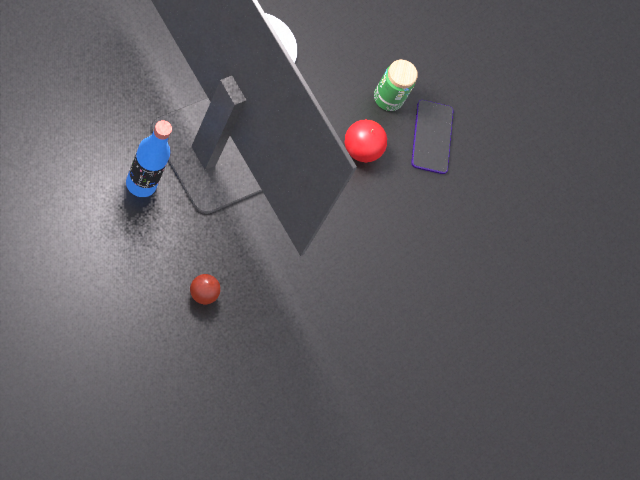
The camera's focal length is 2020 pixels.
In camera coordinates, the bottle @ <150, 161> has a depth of 372 cm.
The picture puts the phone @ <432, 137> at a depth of 406 cm.
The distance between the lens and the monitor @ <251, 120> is 369 cm.
